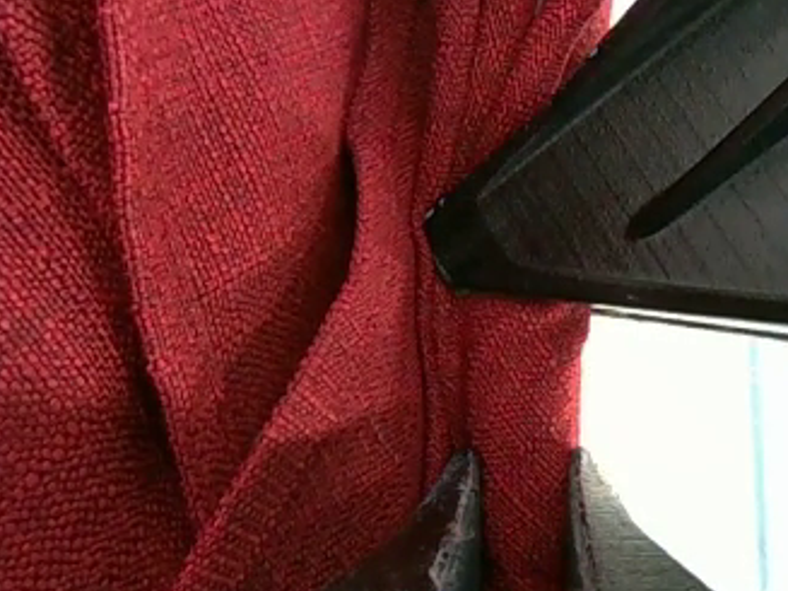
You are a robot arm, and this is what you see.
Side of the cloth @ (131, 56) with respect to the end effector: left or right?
left

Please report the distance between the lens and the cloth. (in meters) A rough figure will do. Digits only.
0.12

